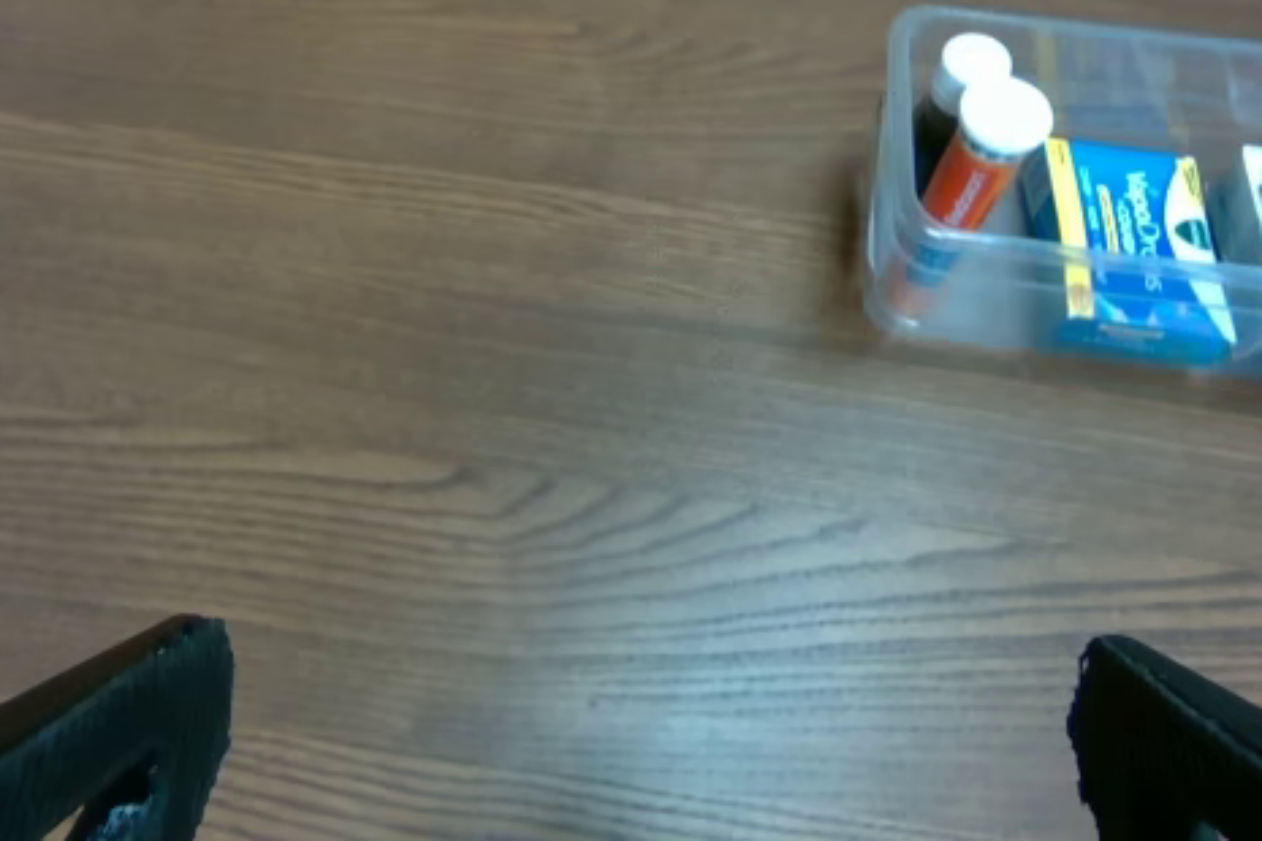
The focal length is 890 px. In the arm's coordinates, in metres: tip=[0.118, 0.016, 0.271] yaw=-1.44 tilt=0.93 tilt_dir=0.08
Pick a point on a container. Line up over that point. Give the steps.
Container: pixel (1154, 90)
Where the gripper would land: (592, 765)
Offset right in the image ≈ 0.262 m
Offset up in the image ≈ 0.300 m
Image right, in the arm's axes = (cos(yaw), sin(yaw)) = (cos(-1.44), sin(-1.44)) = (0.130, -0.991)
Image up, in the arm's axes = (-sin(yaw), cos(yaw)) = (0.991, 0.130)
Move = offset right × image right + offset up × image up = 0.262 × (0.130, -0.991) + 0.300 × (0.991, 0.130) = (0.331, -0.221) m
New position = tip + move = (0.118, 0.016) + (0.331, -0.221) = (0.449, -0.205) m
Length of the move = √(0.331² + (-0.221)²) = 0.398 m
Lined up before the move (within 0.02 m)? 0.398 ≥ 0.02, so no
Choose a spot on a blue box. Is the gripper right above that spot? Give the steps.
Blue box: pixel (1114, 193)
Where the gripper would land: (592, 765)
Offset right in the image ≈ 0.251 m
Offset up in the image ≈ 0.262 m
Image right, in the arm's axes = (cos(yaw), sin(yaw)) = (cos(-1.44), sin(-1.44)) = (0.130, -0.991)
Image up, in the arm's axes = (-sin(yaw), cos(yaw)) = (0.991, 0.130)
Move = offset right × image right + offset up × image up = 0.251 × (0.130, -0.991) + 0.262 × (0.991, 0.130) = (0.292, -0.215) m
New position = tip + move = (0.118, 0.016) + (0.292, -0.215) = (0.410, -0.199) m
Length of the move = √(0.292² + (-0.215)²) = 0.363 m
Lined up (within 0.02 m)? 0.363 ≥ 0.02, so no
